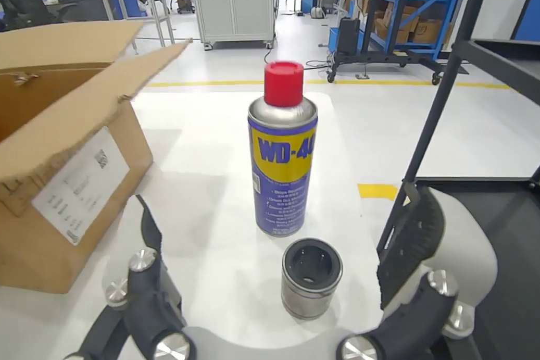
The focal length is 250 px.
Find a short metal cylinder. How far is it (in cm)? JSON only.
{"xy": [312, 278], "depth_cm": 21.9}
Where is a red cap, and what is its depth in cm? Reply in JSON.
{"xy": [284, 85], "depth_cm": 19.8}
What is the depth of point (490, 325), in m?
0.392
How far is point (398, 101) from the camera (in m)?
1.970
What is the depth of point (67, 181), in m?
0.258
